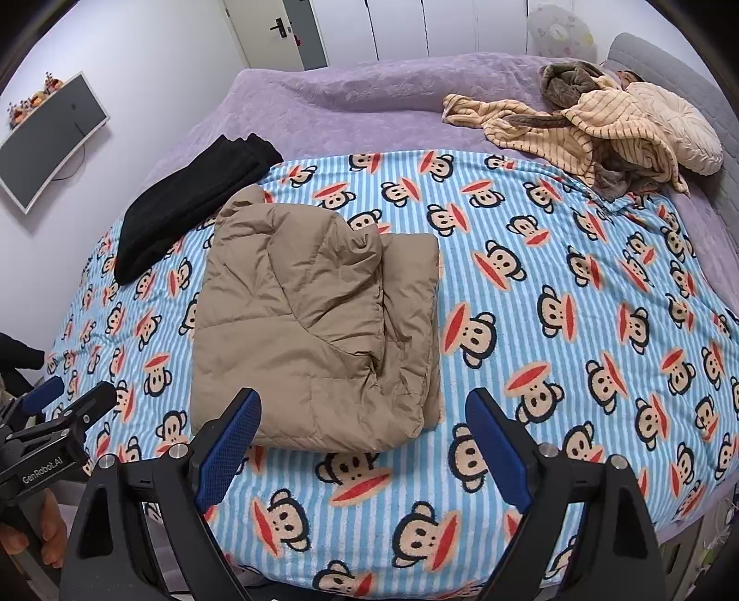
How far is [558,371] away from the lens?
32.7 cm

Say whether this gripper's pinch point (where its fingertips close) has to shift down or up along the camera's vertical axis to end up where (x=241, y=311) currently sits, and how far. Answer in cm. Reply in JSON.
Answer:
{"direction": "up", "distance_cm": 4.1}

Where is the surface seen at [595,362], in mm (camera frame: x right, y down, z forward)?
(347, 71, 319)

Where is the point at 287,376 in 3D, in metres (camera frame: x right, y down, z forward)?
(-0.079, 0.064, 0.285)

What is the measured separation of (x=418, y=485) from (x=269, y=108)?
1.021m

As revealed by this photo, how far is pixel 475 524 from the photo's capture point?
24.3 centimetres

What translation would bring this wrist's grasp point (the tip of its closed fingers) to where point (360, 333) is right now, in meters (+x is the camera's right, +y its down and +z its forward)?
(-0.005, -0.017, 0.174)

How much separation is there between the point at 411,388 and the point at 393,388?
0.061 feet

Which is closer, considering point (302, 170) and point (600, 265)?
point (600, 265)

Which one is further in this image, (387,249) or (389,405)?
(387,249)

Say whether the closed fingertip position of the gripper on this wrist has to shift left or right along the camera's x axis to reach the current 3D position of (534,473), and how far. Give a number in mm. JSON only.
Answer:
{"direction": "right", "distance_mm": 53}

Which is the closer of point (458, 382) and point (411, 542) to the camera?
point (411, 542)

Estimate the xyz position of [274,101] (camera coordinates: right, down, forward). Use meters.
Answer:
(-0.287, -0.689, 0.700)

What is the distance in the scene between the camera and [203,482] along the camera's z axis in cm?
6.7

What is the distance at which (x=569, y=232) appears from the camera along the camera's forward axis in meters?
0.420

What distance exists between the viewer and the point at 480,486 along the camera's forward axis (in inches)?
10.70

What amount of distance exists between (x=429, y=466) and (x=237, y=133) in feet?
3.251

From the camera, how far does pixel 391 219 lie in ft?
1.628

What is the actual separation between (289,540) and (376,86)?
1021mm

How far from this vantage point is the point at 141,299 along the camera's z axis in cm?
49.4

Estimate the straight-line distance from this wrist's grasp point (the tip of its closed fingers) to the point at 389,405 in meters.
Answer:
0.147

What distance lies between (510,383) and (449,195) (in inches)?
14.85

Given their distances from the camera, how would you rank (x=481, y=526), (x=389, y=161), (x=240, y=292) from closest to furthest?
(x=481, y=526), (x=240, y=292), (x=389, y=161)

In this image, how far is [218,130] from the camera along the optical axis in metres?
0.763

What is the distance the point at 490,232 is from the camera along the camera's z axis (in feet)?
1.497

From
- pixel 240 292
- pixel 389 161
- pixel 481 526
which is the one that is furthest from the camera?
pixel 389 161

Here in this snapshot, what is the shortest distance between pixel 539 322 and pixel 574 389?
0.374 ft
